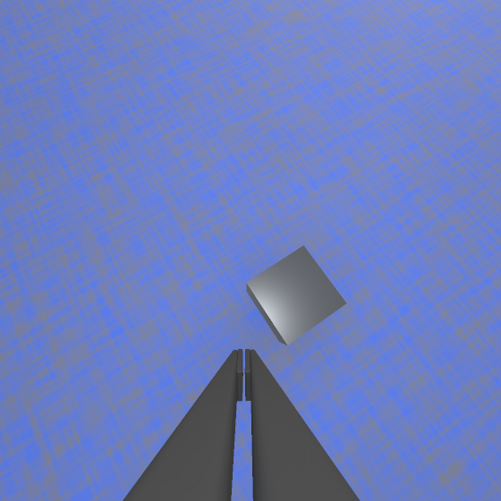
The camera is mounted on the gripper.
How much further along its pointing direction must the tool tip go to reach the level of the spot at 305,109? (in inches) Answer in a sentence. For the fingertips to be even with the spot at 305,109, the arm must advance 2.4 inches.
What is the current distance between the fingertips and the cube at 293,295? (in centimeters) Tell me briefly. The cube at 293,295 sits 3.6 centimeters from the gripper's fingertips.
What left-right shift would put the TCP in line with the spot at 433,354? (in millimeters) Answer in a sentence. The lateral shift required before the jaws line up with the spot at 433,354 is 86 millimeters right.
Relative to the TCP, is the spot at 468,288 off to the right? Yes.
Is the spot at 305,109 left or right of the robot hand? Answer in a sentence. Aligning the TCP with the spot at 305,109 requires a shift to the right.
